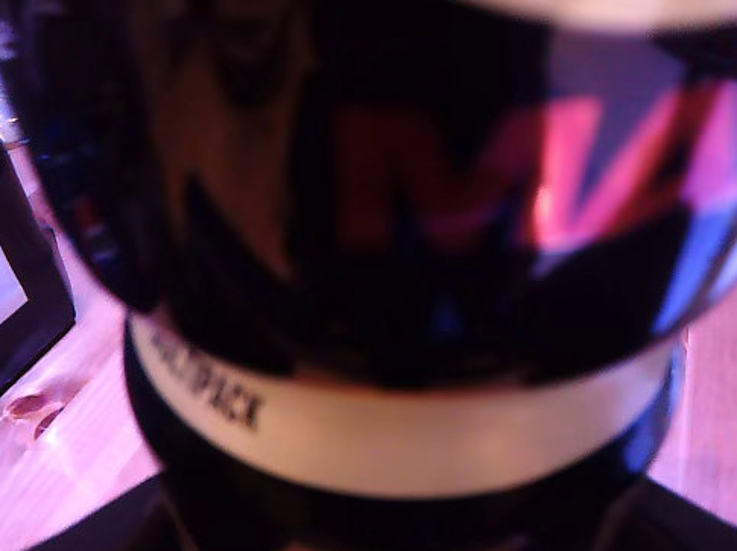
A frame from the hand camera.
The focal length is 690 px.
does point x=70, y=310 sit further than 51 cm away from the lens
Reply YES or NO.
NO
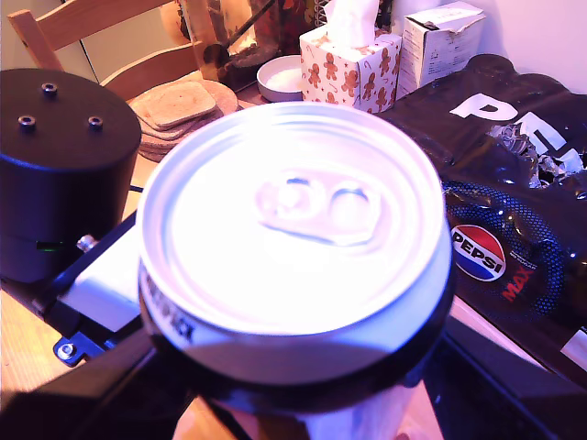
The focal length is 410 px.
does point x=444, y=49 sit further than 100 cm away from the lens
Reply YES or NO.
NO
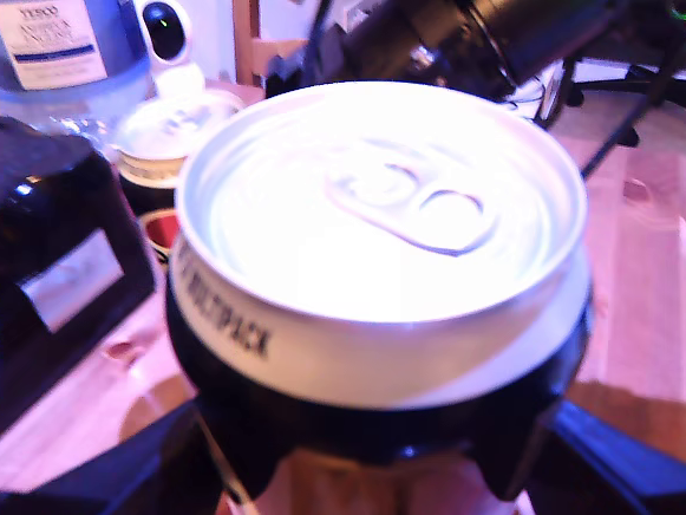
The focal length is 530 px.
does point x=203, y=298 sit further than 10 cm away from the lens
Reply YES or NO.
NO
